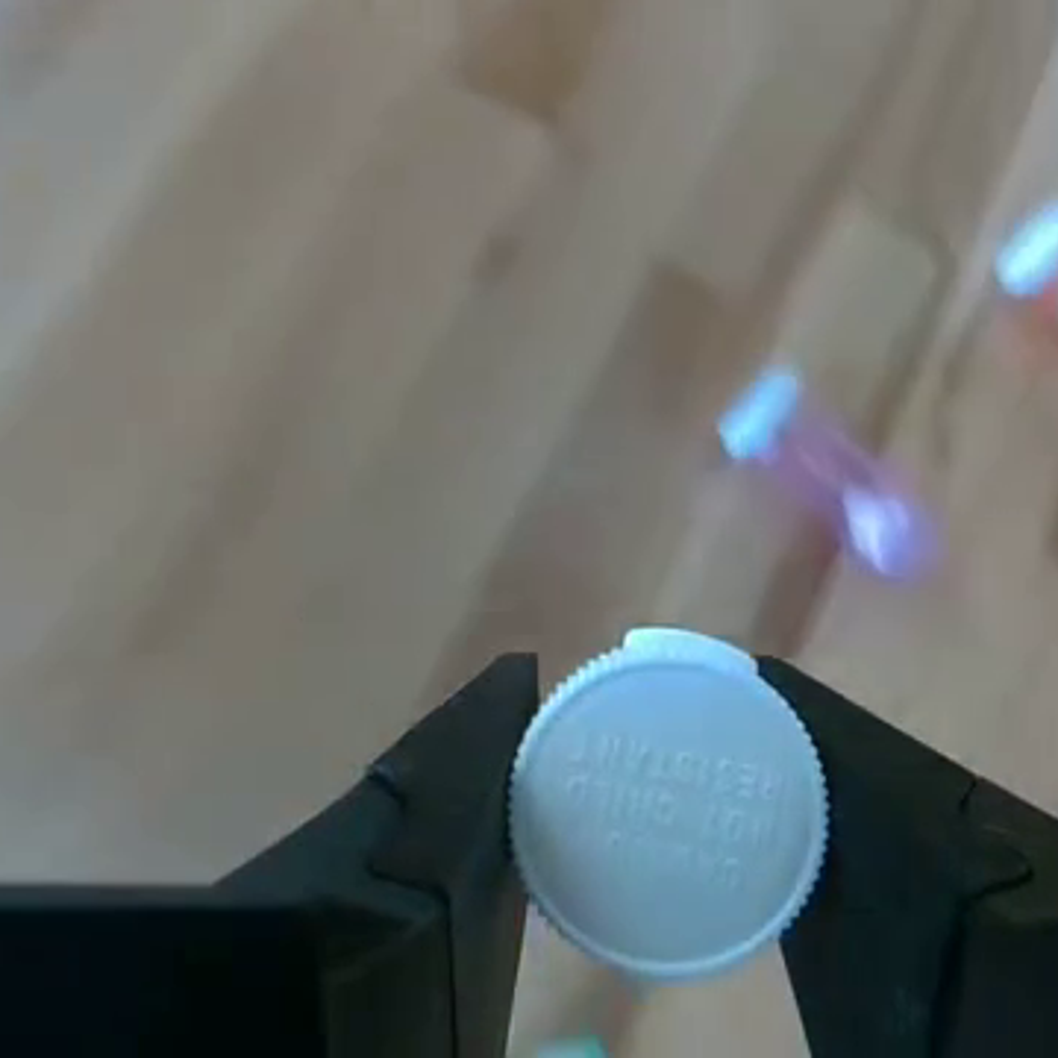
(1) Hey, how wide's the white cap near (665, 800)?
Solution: Just about 2.6 centimeters.
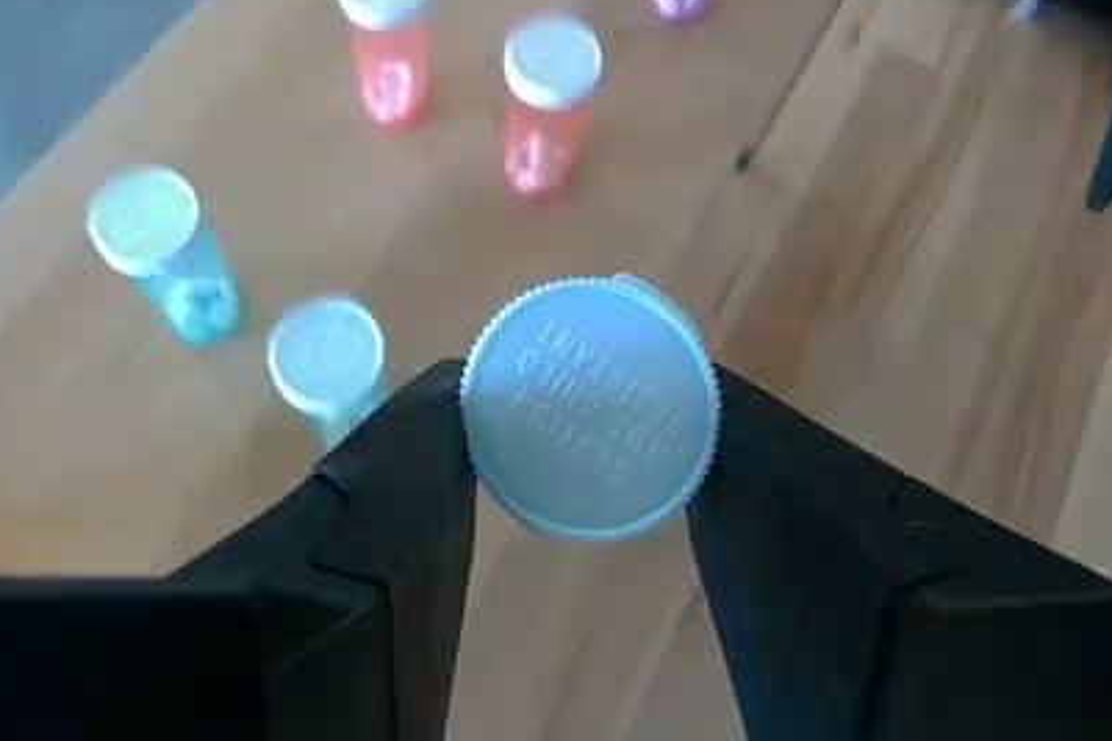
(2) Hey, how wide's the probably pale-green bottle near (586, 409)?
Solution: Just about 2.6 centimeters.
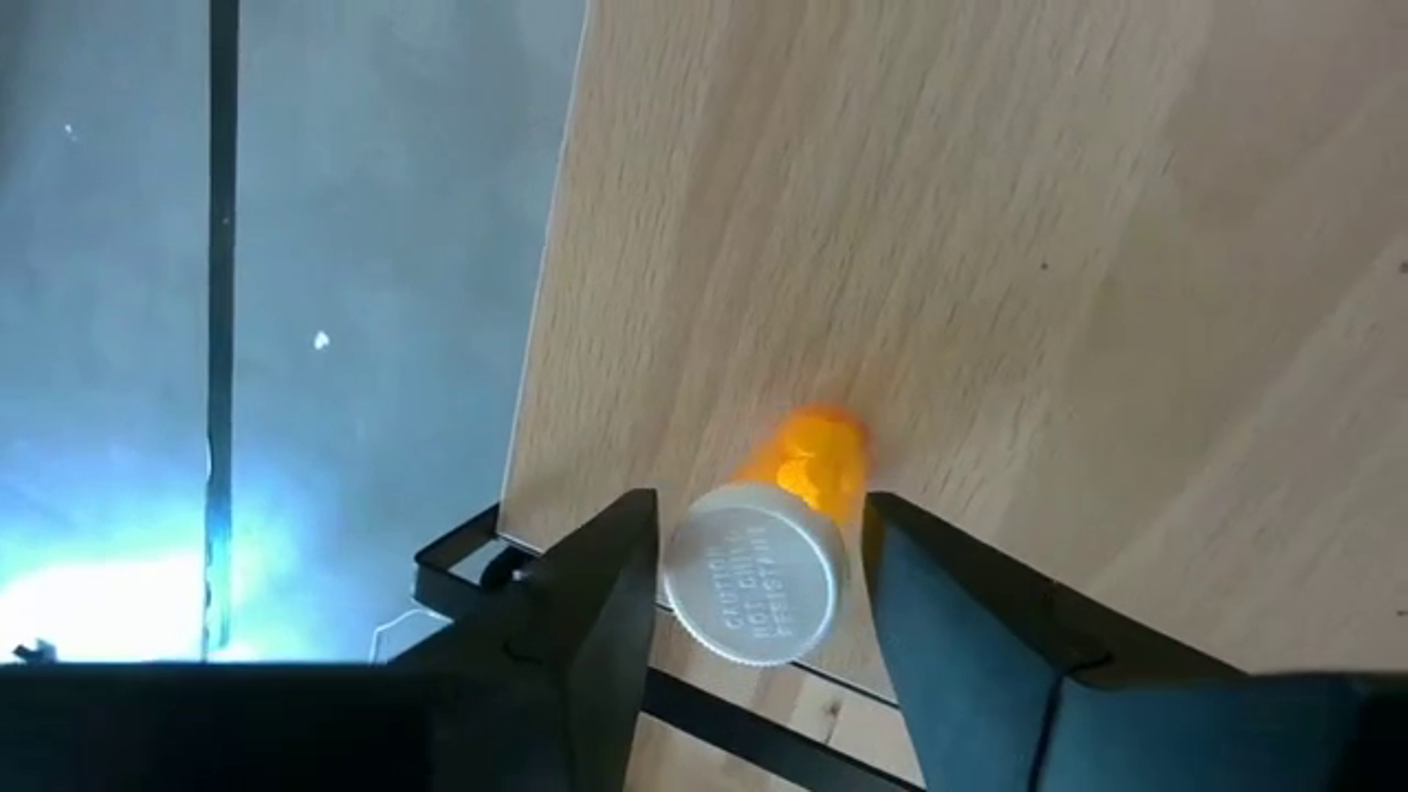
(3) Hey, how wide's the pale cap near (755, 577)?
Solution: Just about 2.6 centimeters.
